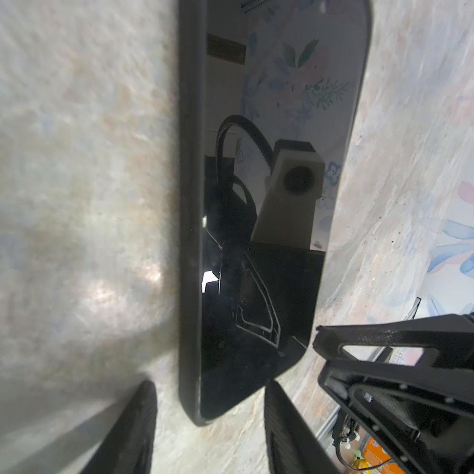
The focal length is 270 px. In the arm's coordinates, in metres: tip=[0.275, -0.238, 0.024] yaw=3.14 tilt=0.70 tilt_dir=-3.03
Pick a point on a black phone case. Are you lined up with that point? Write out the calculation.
Black phone case: at (189, 205)
Where the gripper would land if lowered straight down: (191, 379)
Gap right in the image ≈ 0.003 m
Gap up in the image ≈ 0.062 m
Image right, in the arm's axes = (cos(yaw), sin(yaw)) = (cos(3.14), sin(3.14)) = (-1.000, 0.002)
Image up, in the arm's axes = (-sin(yaw), cos(yaw)) = (-0.002, -1.000)
Move = gap right × image right + gap up × image up = 0.003 × (-1.000, 0.002) + 0.062 × (-0.002, -1.000) = (-0.003, -0.062) m
Target = tip + move = (0.275, -0.238) + (-0.003, -0.062) = (0.272, -0.300) m
Length of the move = √((-0.003)² + (-0.062)²) = 0.062 m
Lined up (within 0.02 m)? 0.062 ≥ 0.02, so no
